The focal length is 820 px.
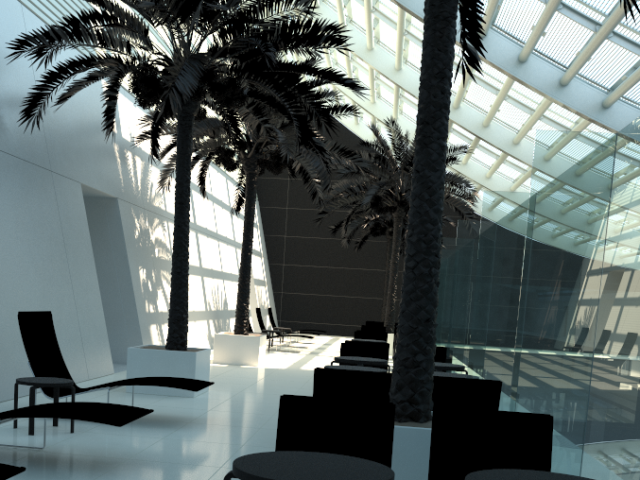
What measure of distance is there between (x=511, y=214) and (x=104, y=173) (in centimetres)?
944

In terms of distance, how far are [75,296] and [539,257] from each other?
9085 mm

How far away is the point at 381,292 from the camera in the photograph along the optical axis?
1433 inches

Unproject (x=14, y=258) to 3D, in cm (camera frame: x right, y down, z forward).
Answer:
(-408, 24, 1101)

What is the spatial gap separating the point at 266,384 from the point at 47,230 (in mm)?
4360

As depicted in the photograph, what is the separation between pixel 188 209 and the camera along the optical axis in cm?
1225

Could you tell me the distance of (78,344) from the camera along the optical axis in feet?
41.4

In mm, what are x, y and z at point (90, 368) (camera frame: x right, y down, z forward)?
(-3668, 2025, 12891)

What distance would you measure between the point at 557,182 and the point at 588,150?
0.27m

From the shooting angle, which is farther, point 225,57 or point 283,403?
point 225,57

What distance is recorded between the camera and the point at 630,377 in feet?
15.2

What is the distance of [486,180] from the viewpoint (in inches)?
1175

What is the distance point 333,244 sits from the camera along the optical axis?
3674 centimetres

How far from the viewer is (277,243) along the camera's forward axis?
36921 millimetres

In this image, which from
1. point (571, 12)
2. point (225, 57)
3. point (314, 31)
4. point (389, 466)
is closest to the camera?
point (389, 466)

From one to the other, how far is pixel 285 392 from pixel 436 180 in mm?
7346

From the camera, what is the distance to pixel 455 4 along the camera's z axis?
6308mm

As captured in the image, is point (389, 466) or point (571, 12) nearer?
point (389, 466)

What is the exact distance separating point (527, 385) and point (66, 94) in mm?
9939

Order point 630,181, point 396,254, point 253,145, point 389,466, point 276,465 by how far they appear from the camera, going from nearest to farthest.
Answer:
point 276,465 < point 389,466 < point 630,181 < point 253,145 < point 396,254

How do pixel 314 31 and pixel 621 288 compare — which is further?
pixel 314 31

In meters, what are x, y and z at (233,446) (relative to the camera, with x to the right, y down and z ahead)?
(-0.84, 1.99, 7.82)

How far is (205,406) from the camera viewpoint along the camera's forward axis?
10554mm
